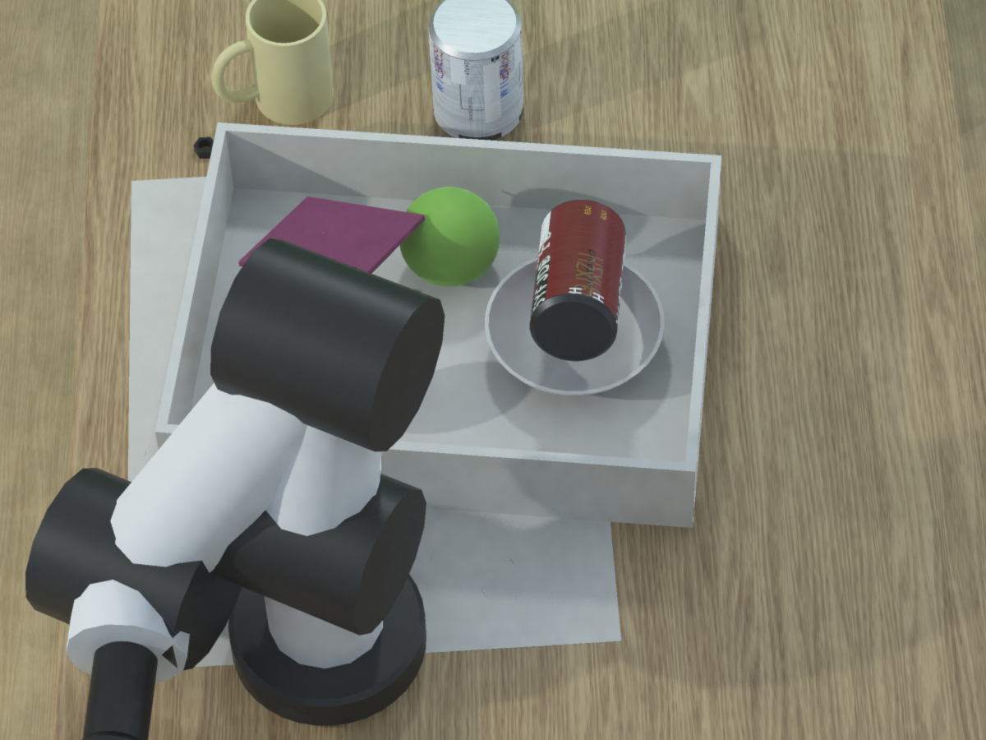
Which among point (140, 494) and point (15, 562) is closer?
point (140, 494)

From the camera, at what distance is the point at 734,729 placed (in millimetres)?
2335

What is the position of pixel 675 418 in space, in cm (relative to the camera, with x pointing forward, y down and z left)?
(249.2, 3.7, -14.0)

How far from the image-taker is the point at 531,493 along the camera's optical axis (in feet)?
7.95

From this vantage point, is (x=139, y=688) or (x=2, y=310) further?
(x=2, y=310)

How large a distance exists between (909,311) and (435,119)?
0.42 metres

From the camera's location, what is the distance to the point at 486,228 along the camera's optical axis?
2.52 metres

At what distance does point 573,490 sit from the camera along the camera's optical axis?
241.2cm

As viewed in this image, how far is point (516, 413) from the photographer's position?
2498 millimetres

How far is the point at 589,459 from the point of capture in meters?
2.38

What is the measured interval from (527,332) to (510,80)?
8.54 inches

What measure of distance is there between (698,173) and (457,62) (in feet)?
0.69

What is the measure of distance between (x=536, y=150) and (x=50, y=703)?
929mm

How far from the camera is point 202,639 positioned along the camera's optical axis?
228.7 cm

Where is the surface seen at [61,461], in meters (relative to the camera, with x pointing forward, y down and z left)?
(3.354, 0.094, 0.445)

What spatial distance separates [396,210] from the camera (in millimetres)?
2618

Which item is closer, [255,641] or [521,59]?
[255,641]
